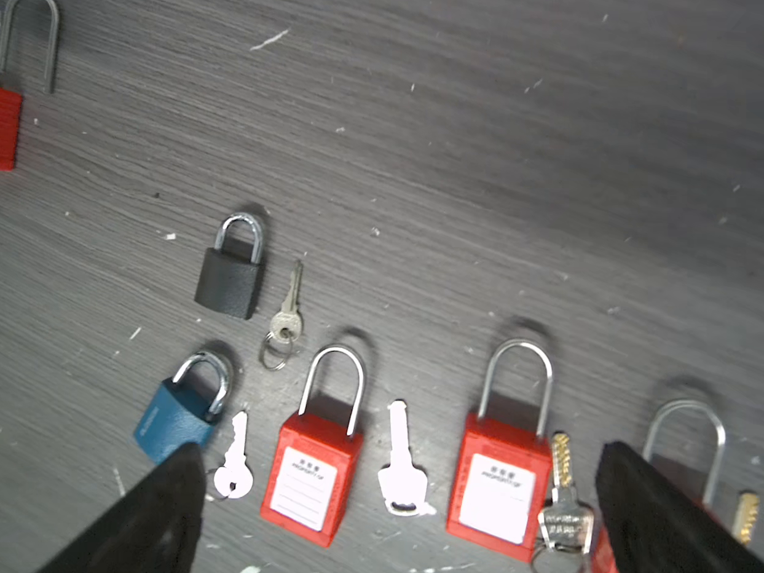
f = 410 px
(1) If the loose key near [402, 467] is tapped gently on its right side as the camera sees it, so it shifts a bit, are the black padlock near [229, 278] and the loose key near [402, 467] closer together or further apart afterwards?
Solution: closer together
(2) Pick the item nearer the photo's right edge: the loose key near [402, 467] or the blue padlock near [177, 423]?
Solution: the loose key
(3) With sorted(objs, key=lambda o: o.x), would the black padlock near [229, 278] appear before or after a detection at the image's centre column?
Solution: before
